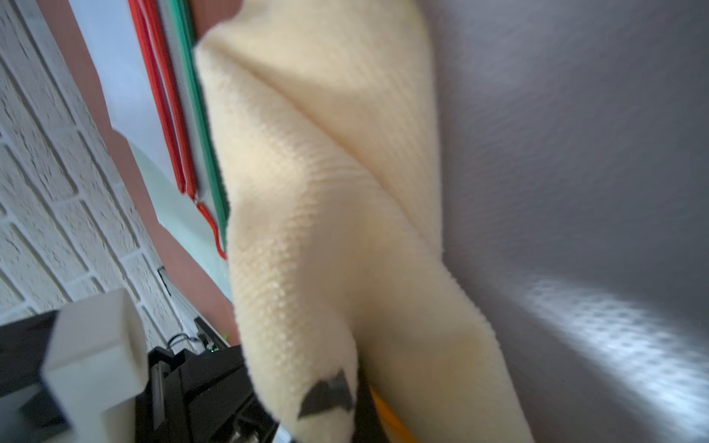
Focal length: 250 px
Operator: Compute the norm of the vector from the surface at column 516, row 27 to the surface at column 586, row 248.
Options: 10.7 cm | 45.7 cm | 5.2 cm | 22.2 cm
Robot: 5.2 cm
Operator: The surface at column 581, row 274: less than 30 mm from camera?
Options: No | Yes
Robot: No
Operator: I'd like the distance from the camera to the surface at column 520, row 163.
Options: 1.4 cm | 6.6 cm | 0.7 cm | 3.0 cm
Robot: 6.6 cm
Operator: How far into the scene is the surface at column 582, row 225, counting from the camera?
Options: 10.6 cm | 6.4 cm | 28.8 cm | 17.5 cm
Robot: 6.4 cm
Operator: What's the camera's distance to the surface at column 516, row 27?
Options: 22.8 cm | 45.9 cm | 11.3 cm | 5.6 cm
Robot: 5.6 cm
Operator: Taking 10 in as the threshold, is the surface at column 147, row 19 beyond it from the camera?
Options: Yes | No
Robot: No
